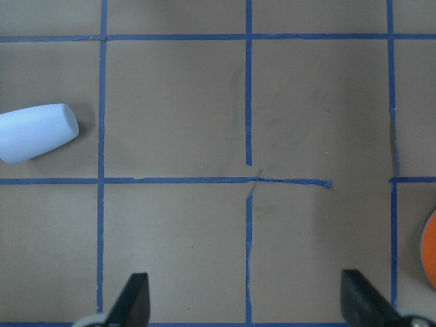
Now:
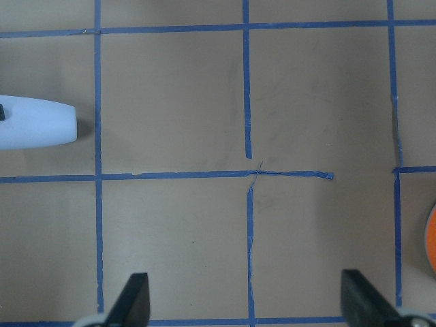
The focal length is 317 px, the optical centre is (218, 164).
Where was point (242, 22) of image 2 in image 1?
[245, 32]
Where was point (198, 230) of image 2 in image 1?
[198, 235]
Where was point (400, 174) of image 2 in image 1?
[397, 184]
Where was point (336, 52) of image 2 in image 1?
[337, 63]
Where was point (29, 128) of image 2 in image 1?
[34, 131]
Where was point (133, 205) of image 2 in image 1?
[134, 209]
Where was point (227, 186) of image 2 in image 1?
[227, 192]
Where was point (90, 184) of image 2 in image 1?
[92, 187]
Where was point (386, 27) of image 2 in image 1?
[386, 40]
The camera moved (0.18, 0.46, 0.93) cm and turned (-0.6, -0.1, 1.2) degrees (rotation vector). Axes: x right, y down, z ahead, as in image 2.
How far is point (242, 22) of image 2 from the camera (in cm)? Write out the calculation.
Match in image 1: (245, 32)
Lens distortion: small
Without the rotation = (245, 32) rotated by (0.6, 0.1, -1.2) degrees = (243, 28)
Parallax in y = 28 − 22 = 6 px, too small to triangulate
Depth ≈ 51.2 cm
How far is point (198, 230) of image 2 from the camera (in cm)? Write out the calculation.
Match in image 1: (198, 235)
Lens distortion: small
Without the rotation = (198, 235) rotated by (0.6, 0.1, -1.2) degrees = (200, 232)
Parallax in x = 200 − 198 = 2 px, too small to triangulate
Depth ≈ 51.0 cm
